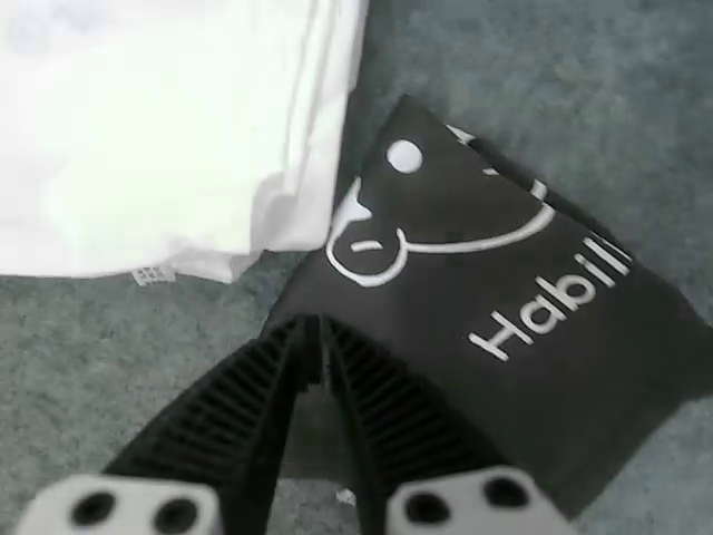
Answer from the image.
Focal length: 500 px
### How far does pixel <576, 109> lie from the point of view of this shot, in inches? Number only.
7.3

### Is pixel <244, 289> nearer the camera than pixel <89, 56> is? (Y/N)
N

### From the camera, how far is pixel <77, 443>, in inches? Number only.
8.5

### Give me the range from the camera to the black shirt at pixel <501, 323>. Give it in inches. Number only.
7.6

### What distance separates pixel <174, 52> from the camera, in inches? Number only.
6.1

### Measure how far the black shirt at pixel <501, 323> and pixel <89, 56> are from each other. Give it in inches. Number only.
6.6

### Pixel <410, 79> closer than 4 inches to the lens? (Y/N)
N

